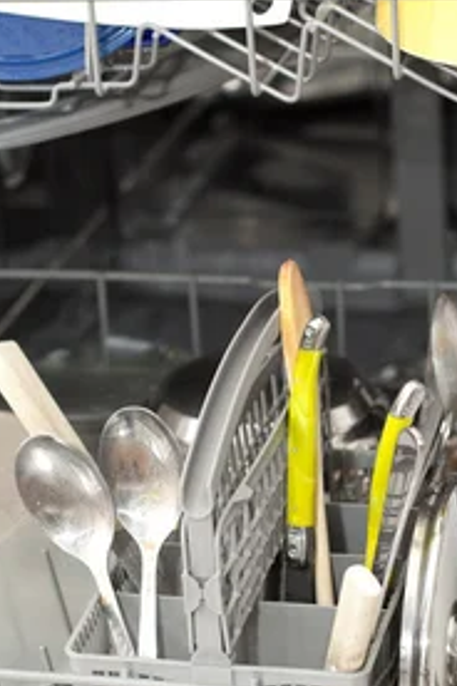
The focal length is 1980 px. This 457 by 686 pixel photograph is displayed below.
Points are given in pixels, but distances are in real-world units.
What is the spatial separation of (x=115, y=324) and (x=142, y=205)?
0.14 m

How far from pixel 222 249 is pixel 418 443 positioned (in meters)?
0.63

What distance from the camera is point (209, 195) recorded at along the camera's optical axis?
1686 mm

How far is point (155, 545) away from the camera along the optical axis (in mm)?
945

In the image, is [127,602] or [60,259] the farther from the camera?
[60,259]

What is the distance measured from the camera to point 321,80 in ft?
5.40

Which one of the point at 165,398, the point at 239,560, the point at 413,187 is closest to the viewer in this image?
the point at 239,560

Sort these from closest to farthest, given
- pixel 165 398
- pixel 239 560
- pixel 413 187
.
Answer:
pixel 239 560 < pixel 165 398 < pixel 413 187

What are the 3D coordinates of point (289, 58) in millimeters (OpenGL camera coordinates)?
(36, 170, -1187)

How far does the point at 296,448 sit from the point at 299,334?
0.20 feet

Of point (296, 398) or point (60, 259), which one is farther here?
point (60, 259)

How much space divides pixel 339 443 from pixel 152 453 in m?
0.24

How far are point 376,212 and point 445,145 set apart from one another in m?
0.09

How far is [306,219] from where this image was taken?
5.38ft

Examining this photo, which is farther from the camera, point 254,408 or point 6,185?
point 6,185

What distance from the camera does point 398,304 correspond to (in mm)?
1504

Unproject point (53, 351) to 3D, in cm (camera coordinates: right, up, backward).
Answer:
(-13, -1, -149)

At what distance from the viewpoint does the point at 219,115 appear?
1.75 metres

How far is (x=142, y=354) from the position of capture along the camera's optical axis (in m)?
1.48

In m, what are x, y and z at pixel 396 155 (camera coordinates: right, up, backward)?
(0.13, 0.14, -1.50)

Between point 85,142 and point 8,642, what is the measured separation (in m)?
0.56

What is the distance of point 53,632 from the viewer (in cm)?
116

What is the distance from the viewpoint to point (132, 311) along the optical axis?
1.58m
